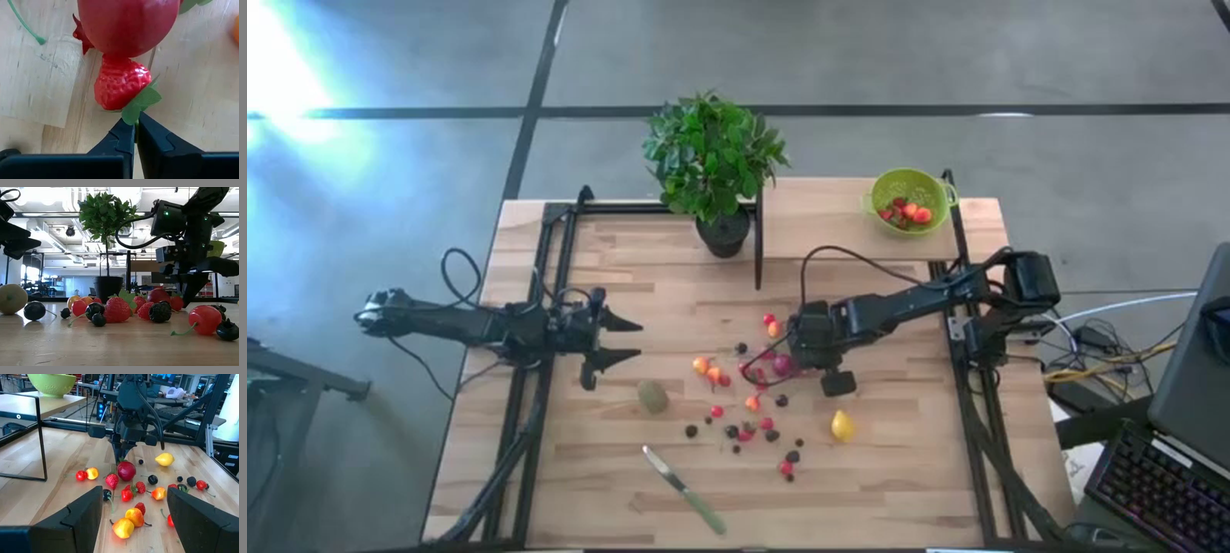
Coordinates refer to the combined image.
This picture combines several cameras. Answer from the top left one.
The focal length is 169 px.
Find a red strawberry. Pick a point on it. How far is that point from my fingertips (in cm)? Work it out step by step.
Where the fingertips would meet: pixel (138, 120), depth ≈ 10.9 cm
Red strawberry: pixel (119, 84), depth ≈ 8.7 cm
Ahead = object depth - fingertip depth = 8.7 - 10.9 = -2.2 cm
Right of the fingertips ≈ -1.2 cm
Down from the fingertips ≈ -2.2 cm
Straight-line distance = √(ahead² + right² + down²) = √((-2.2)² + (-1.2)² + (-2.2)²) = 3.3 cm
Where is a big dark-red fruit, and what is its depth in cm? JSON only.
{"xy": [125, 23], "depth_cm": 6.7}
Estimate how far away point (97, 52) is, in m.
0.106
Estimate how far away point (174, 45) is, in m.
0.110
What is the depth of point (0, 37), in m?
0.099
